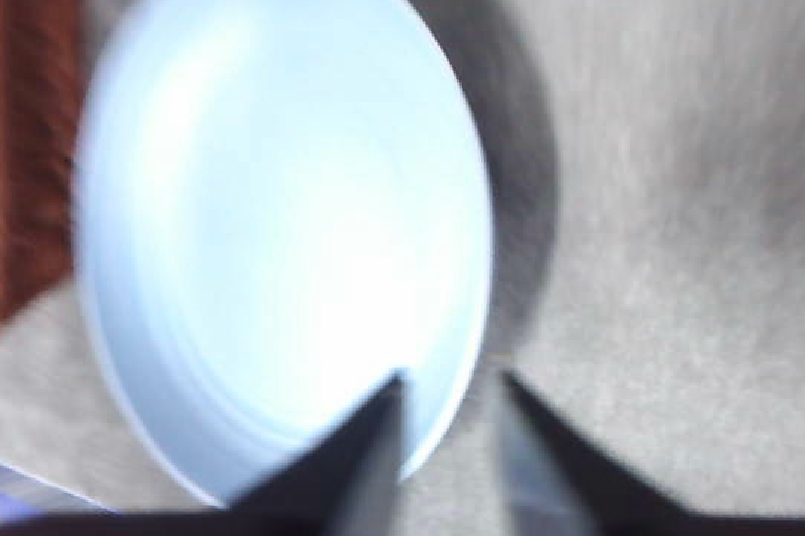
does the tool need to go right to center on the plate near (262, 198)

No

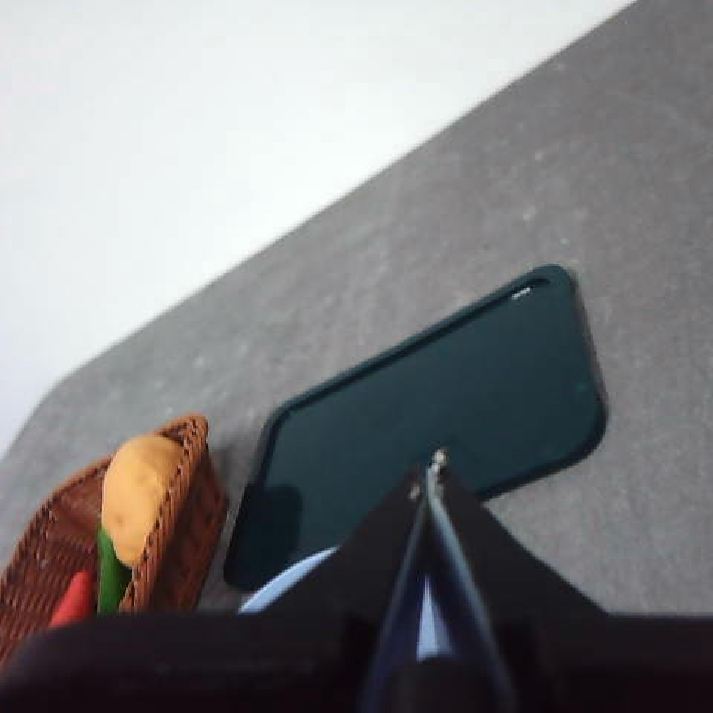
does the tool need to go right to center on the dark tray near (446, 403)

Yes

